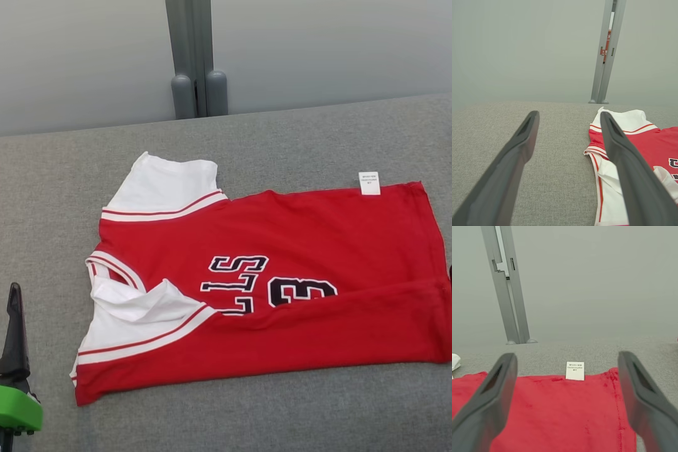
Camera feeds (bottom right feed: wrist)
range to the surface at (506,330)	0.846 m.
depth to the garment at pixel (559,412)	0.311 m.
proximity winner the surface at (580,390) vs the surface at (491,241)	The surface at (580,390).
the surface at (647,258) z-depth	0.730 m.
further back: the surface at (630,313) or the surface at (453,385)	The surface at (630,313).
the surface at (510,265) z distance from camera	0.754 m.
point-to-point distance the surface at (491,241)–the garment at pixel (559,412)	0.596 m.
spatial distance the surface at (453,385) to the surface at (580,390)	0.182 m.
